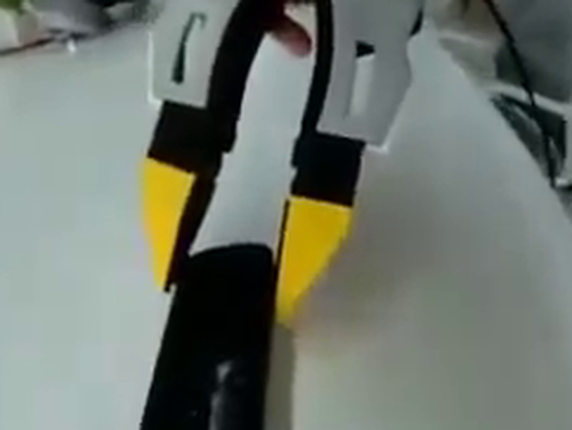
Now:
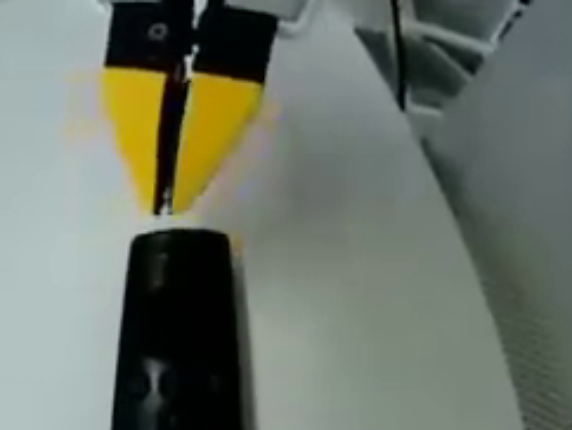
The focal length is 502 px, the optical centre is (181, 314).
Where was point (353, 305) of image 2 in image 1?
[550, 348]
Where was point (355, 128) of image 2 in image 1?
[516, 194]
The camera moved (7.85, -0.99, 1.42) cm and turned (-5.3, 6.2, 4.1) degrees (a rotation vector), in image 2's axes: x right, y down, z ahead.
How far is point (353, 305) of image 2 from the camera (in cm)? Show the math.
In image 1: (550, 348)
Lens distortion: too large to triangulate
Depth ≈ 18.0 cm
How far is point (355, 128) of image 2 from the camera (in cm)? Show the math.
In image 1: (516, 194)
Lens distortion: too large to triangulate
Depth ≈ 25.8 cm
